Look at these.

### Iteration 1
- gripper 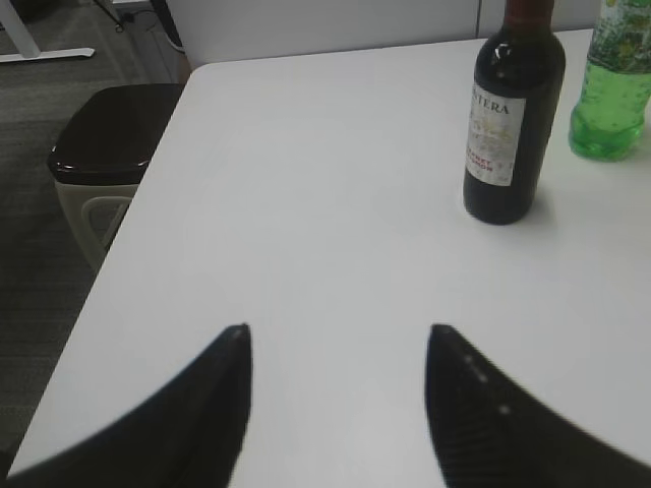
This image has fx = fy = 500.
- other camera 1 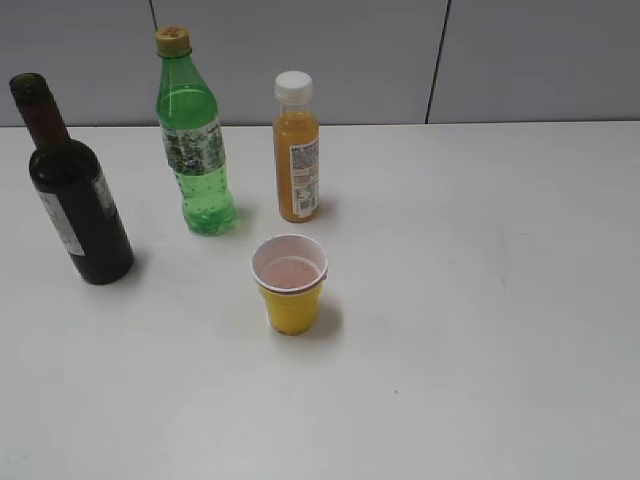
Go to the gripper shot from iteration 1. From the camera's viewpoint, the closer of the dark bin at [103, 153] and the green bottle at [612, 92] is the green bottle.
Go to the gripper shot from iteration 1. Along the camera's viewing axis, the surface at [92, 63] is 2.199 meters out.

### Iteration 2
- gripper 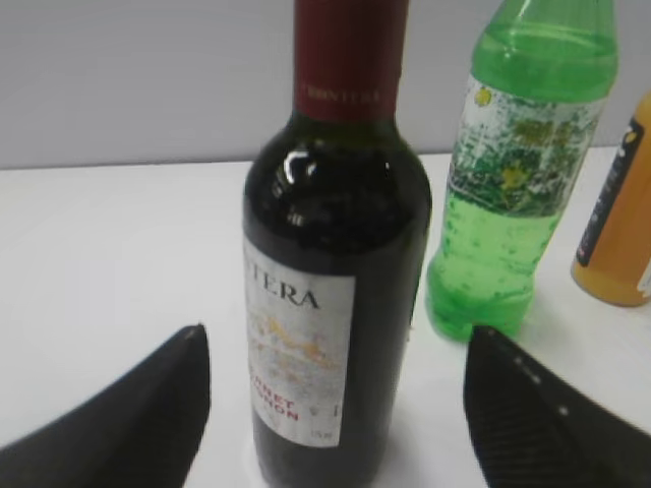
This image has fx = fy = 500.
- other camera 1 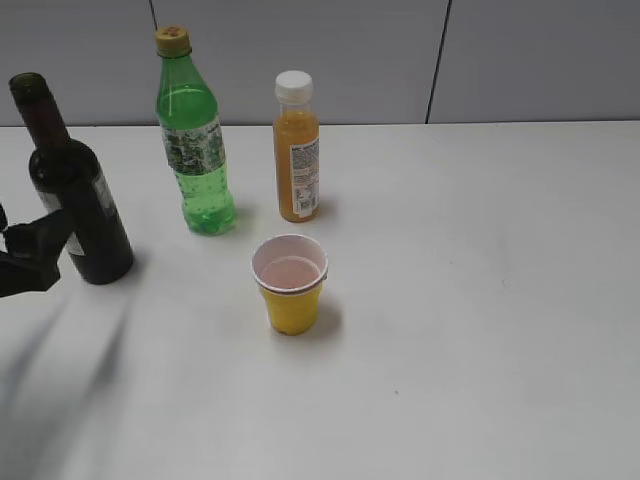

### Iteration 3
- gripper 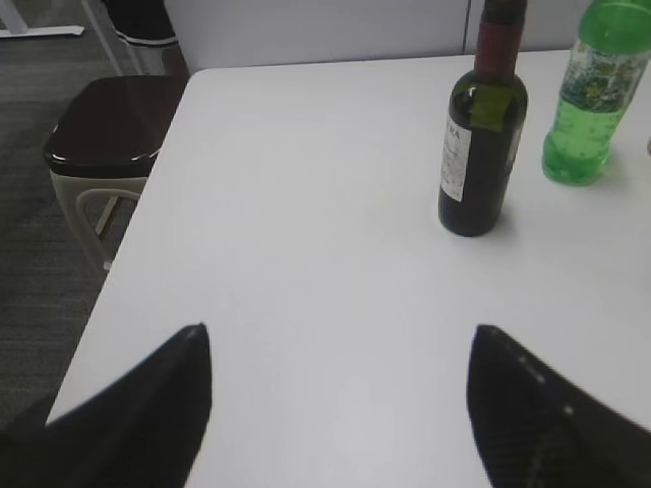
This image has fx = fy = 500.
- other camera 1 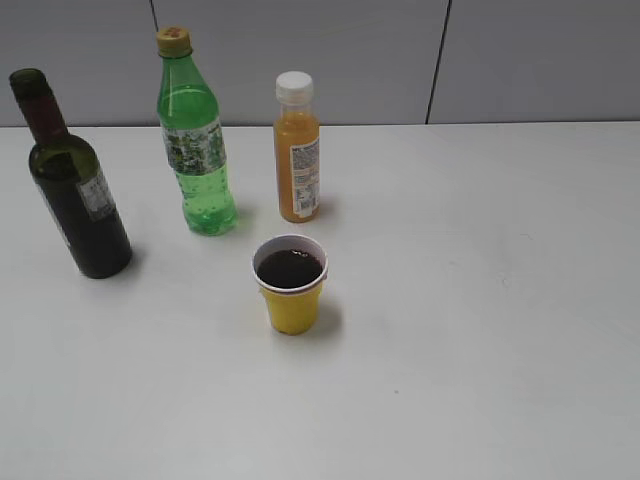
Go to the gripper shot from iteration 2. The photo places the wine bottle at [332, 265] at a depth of 0.139 meters.
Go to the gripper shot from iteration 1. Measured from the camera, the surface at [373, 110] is 0.599 meters away.
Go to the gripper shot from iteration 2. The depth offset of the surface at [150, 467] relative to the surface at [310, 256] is -0.054 meters.
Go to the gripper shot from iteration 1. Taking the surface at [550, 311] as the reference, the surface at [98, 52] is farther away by 1.867 meters.
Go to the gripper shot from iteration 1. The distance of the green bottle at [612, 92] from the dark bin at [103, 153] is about 0.853 meters.
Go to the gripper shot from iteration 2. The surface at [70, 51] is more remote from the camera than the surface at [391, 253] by 0.257 meters.
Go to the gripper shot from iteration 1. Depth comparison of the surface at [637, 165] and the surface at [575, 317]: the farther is the surface at [637, 165].
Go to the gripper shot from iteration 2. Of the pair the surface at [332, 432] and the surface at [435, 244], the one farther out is the surface at [435, 244].
